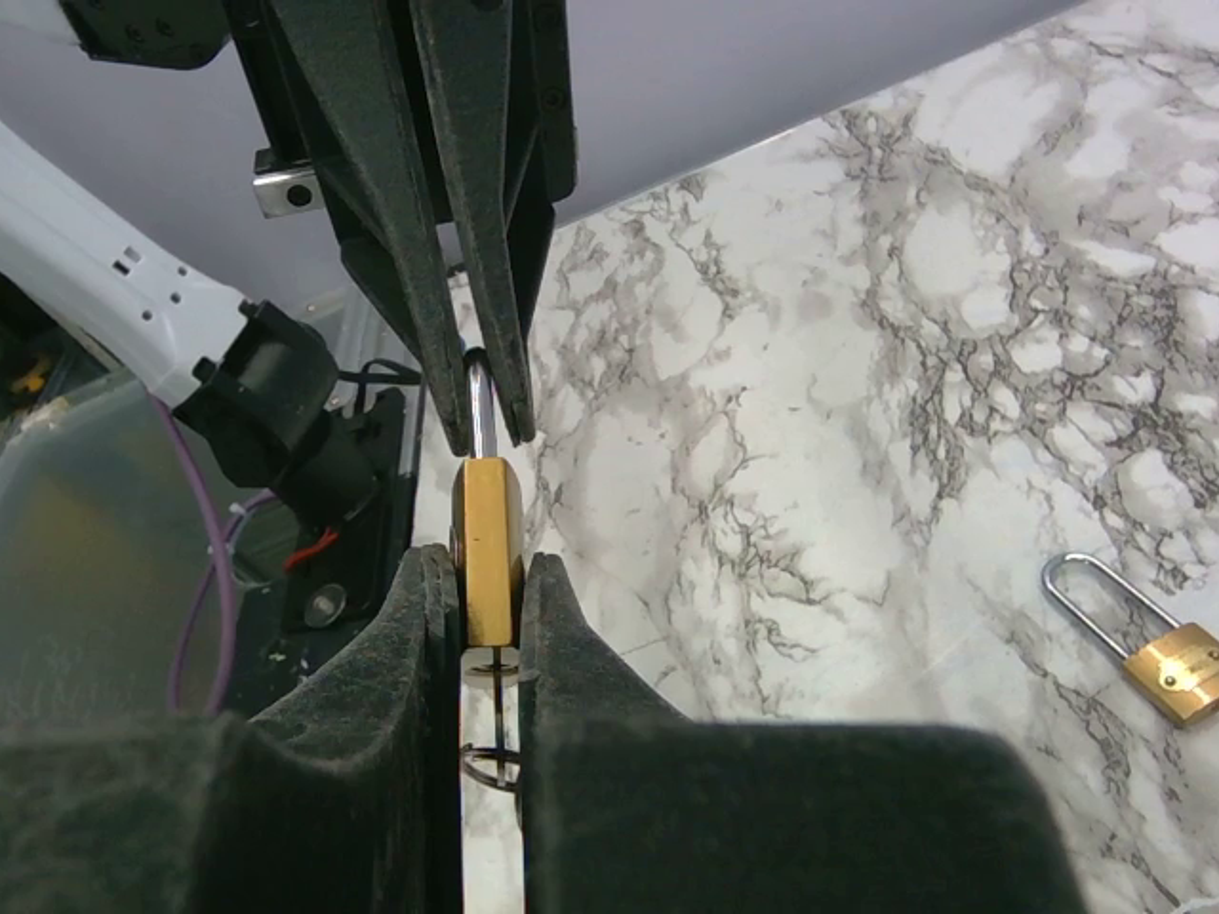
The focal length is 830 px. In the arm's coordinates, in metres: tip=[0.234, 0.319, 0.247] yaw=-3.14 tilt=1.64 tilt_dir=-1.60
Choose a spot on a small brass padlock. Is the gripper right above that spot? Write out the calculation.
Small brass padlock: at (1189, 675)
Going straight down, the gripper lands at: (501, 566)
Offset right in the image ~ 0.155 m
Offset up in the image ~ 0.054 m, ignoring height (the point only appears below the landing spot because of the viewpoint)
Image right, in the arm's axes = (cos(yaw), sin(yaw)) = (cos(-3.14), sin(-3.14)) = (-1.000, -0.002)
Image up, in the arm's axes = (-sin(yaw), cos(yaw)) = (0.002, -1.000)
Move = offset right * image right + offset up * image up = 0.155 * (-1.000, -0.002) + 0.054 * (0.002, -1.000) = (-0.155, -0.054) m
Goal = tip + move = (0.234, 0.319) + (-0.155, -0.054) = (0.079, 0.265) m
Length of the move = sqrt((-0.155)**2 + (-0.054)**2) = 0.164 m
Lined up (within 0.02 m)? 0.164 >= 0.02, so no
